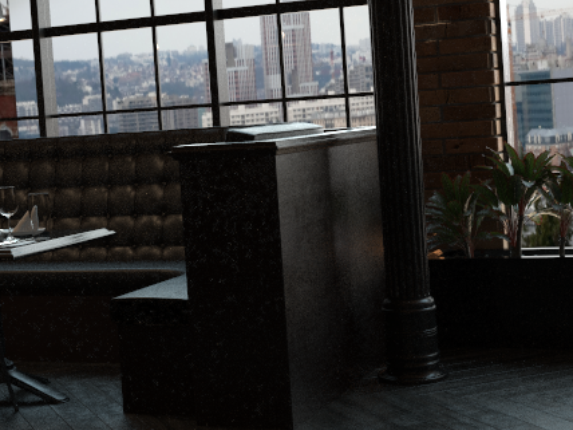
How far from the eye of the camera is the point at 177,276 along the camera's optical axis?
6.01m

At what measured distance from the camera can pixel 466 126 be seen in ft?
20.9

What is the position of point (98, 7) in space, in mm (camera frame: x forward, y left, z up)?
(7368, 1179, 1301)

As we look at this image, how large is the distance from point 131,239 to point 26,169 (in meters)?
0.85

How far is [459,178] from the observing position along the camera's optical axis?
6.22m

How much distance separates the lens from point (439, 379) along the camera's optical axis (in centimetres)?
543

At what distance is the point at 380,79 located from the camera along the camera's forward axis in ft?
17.6

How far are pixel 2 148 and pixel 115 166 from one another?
0.81 metres

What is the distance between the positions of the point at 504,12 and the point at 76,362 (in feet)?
9.78

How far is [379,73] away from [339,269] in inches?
35.7

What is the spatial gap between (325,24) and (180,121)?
111cm

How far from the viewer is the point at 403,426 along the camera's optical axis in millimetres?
4722

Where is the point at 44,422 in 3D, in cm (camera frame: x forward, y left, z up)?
(514, 104, -89)

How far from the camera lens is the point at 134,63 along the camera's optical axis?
7.32 metres

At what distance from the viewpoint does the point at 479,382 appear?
537 centimetres

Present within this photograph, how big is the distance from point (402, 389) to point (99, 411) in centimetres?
134

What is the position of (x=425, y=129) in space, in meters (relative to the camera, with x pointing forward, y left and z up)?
(6.47, -0.75, 0.47)

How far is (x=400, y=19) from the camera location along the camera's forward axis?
5.32m
